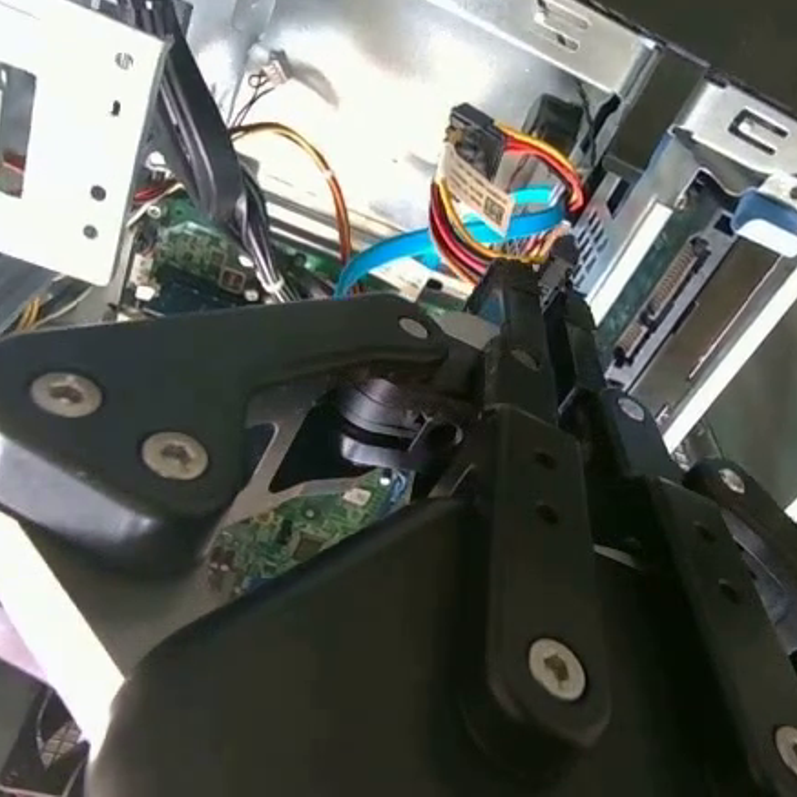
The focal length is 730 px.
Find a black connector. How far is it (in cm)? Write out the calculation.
Location: (478, 141)
Edges: (460, 156), (493, 124)
Span in pixels = √((493 - 460)² + (156 - 124)²) = 46 px
Real span ≈ 1.2 cm
Depth = focal length × real span / span in pixels = 730 × 1.2 / 46 = 19.0 cm
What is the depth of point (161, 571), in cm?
6.8
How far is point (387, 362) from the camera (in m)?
0.104
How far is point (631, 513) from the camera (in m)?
0.101
